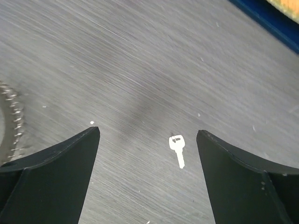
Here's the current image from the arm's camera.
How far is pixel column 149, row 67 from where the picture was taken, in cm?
about 29.6 centimeters
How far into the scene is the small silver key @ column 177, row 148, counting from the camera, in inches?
about 11.7 inches
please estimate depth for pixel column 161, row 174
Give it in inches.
about 11.6 inches
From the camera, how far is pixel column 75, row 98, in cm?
about 29.2 centimeters
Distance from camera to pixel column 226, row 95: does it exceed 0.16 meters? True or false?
true
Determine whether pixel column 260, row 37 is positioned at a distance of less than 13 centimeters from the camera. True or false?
false
